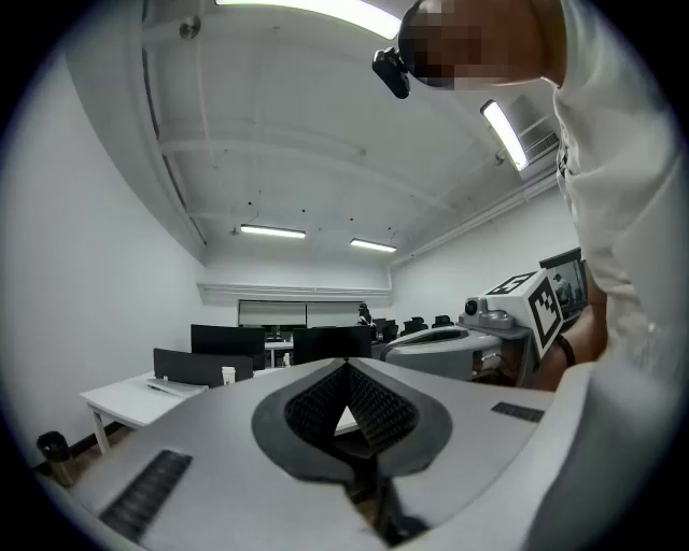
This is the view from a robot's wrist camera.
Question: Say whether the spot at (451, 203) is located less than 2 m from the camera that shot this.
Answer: No

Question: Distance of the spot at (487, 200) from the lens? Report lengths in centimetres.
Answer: ~239.3 cm

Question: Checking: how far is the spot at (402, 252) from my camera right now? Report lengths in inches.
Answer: ~182.6 in

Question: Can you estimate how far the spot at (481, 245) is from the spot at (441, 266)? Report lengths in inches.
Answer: ~40.0 in

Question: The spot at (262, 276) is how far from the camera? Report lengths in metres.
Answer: ~3.800 m

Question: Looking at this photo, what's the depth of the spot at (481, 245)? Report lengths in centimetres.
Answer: ~266.8 cm

